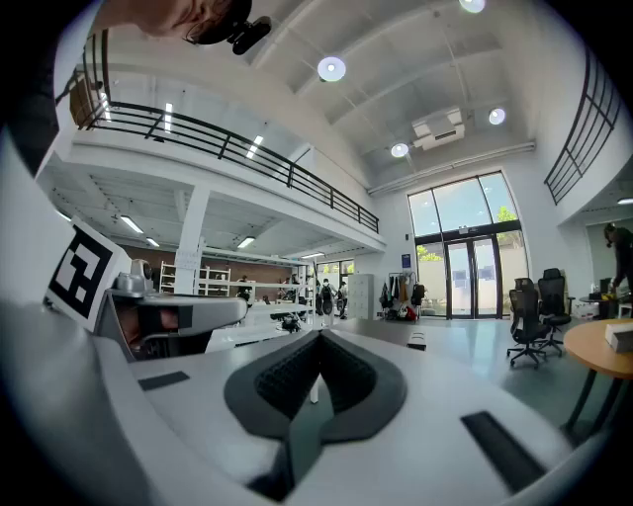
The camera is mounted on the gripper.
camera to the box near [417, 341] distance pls The box near [417, 341] appears at a camera distance of 83.6 centimeters.
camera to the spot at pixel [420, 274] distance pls The spot at pixel [420, 274] appears at a camera distance of 466.8 centimeters.
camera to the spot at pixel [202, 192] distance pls The spot at pixel [202, 192] appears at a camera distance of 171.1 centimeters.
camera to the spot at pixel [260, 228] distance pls The spot at pixel [260, 228] appears at a camera distance of 383.8 centimeters.
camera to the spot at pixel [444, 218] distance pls The spot at pixel [444, 218] appears at a camera distance of 425.5 centimeters.
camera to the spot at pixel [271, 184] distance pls The spot at pixel [271, 184] appears at a camera distance of 236.4 centimeters.
